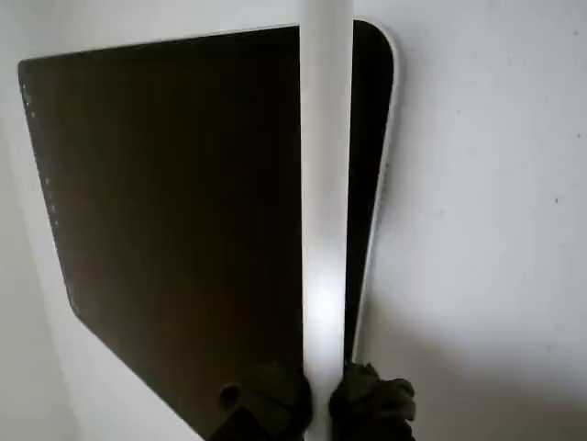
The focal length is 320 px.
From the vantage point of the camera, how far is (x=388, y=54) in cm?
6.0

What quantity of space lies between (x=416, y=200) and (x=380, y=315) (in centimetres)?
3.1

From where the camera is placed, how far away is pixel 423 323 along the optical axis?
0.242 feet

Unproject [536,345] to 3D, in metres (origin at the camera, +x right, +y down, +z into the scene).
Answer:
(0.051, 0.020, 0.060)

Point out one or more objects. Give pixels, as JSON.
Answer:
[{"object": "white Apple Pencil", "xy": [326, 211]}]

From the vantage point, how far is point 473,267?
63mm

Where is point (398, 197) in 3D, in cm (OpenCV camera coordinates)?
(2.8, -0.9, 6.8)

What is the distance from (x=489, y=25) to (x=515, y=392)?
6.9 cm

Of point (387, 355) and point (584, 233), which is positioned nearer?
point (584, 233)

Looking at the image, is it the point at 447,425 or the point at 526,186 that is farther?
the point at 447,425

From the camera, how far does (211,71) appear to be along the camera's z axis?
85mm

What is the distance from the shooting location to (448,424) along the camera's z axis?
7.8 cm

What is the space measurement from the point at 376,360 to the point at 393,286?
0.02 m

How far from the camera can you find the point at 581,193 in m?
0.05

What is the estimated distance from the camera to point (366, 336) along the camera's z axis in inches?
3.35

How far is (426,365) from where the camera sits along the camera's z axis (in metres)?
0.08

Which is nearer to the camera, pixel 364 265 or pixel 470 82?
pixel 470 82

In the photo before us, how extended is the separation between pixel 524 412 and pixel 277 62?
3.60 inches
